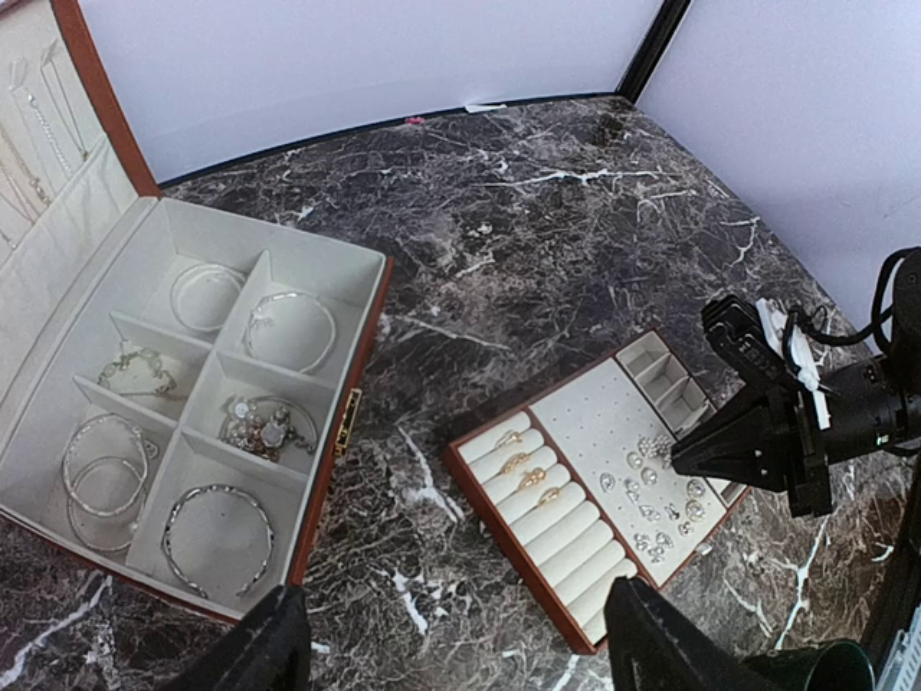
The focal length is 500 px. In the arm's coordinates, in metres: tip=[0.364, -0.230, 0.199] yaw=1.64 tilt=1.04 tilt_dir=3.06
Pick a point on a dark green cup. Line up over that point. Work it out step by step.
Dark green cup: pixel (813, 670)
Spot straight below the gripper: (372, 631)
Error right in the image ≈ 0.243 m
Error up in the image ≈ -0.056 m
Image right, in the arm's axes = (cos(yaw), sin(yaw)) = (cos(1.64), sin(1.64)) = (-0.069, 0.998)
Image up, in the arm's axes = (-sin(yaw), cos(yaw)) = (-0.998, -0.069)
Move = error right * image right + error up * image up = 0.243 * (-0.069, 0.998) + (-0.056) * (-0.998, -0.069) = (0.039, 0.246) m
Goal = tip + move = (0.364, -0.230) + (0.039, 0.246) = (0.403, 0.016) m
Length of the move = sqrt(0.039^2 + 0.246^2) = 0.249 m
Lined up to begin with (within 0.02 m)? 0.249 >= 0.02, so no
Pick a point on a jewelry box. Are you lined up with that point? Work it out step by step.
Jewelry box: pixel (570, 481)
Spot straight below the gripper: (372, 631)
Error right in the image ≈ 0.118 m
Error up in the image ≈ 0.092 m
Image right, in the arm's axes = (cos(yaw), sin(yaw)) = (cos(1.64), sin(1.64)) = (-0.069, 0.998)
Image up, in the arm's axes = (-sin(yaw), cos(yaw)) = (-0.998, -0.069)
Move = error right * image right + error up * image up = 0.118 * (-0.069, 0.998) + 0.092 * (-0.998, -0.069) = (-0.100, 0.111) m
Goal = tip + move = (0.364, -0.230) + (-0.100, 0.111) = (0.264, -0.119) m
Length of the move = sqrt((-0.100)^2 + 0.111^2) = 0.149 m
Lined up (within 0.02 m)? 0.149 >= 0.02, so no
